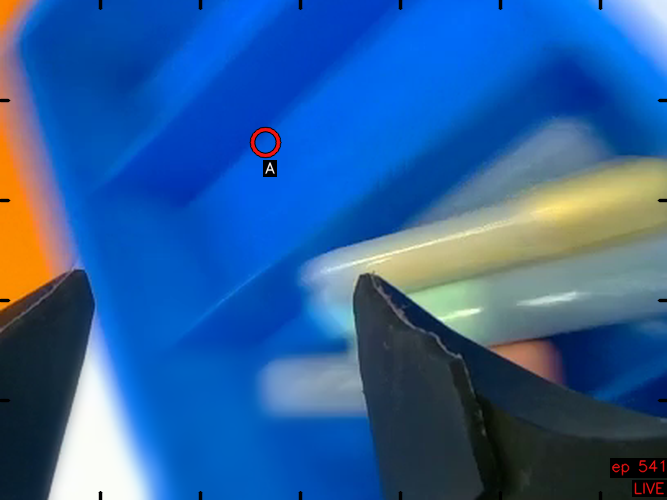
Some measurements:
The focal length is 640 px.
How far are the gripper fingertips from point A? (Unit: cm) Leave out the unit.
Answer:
16.7
